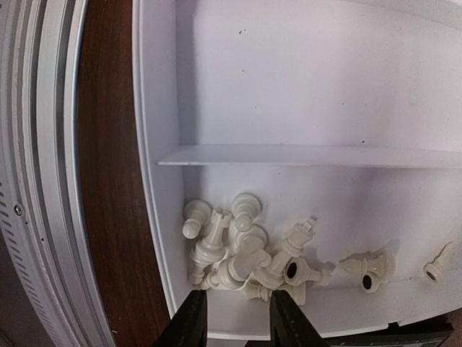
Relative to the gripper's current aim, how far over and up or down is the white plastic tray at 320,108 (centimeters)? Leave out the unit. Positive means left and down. [-4.0, -7.0]
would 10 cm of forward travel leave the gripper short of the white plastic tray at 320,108 no
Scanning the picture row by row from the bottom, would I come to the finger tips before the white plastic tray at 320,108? yes
